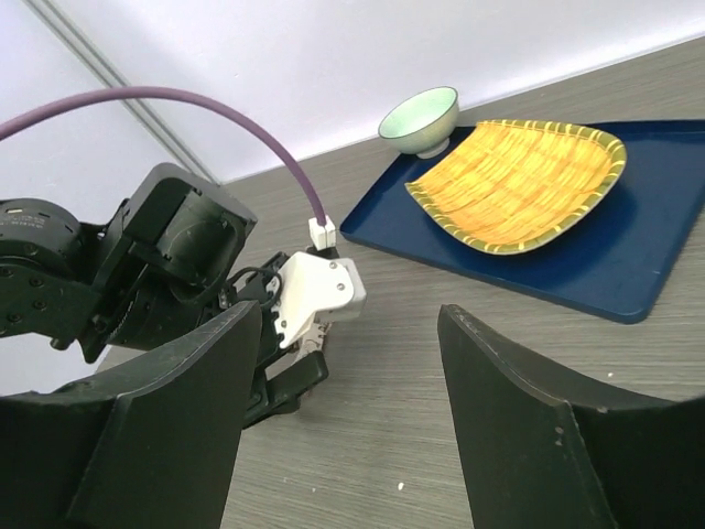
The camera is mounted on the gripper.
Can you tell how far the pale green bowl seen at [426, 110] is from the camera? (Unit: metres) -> about 0.584 metres
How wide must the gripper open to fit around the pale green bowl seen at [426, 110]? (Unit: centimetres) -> about 10.5 centimetres
